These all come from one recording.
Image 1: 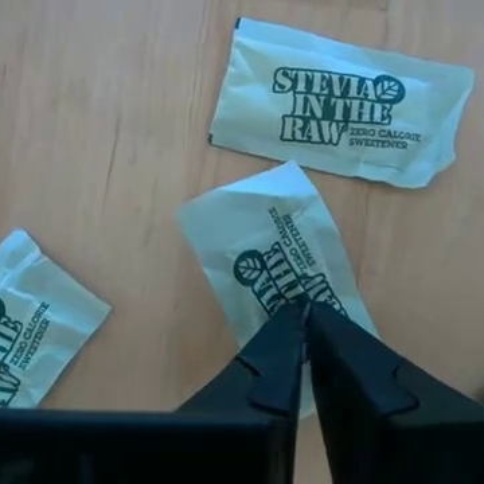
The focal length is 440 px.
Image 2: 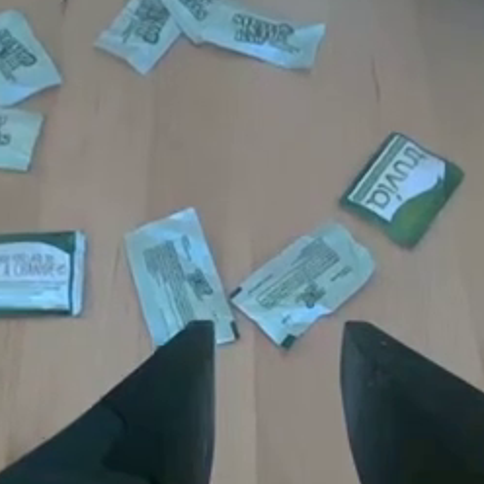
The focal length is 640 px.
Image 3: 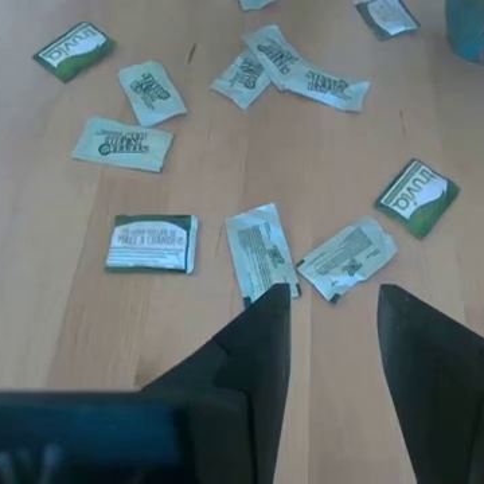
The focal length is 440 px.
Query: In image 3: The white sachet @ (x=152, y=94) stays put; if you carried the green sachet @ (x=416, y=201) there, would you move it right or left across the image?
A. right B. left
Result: B
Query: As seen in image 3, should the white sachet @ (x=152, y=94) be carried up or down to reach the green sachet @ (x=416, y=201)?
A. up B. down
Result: B
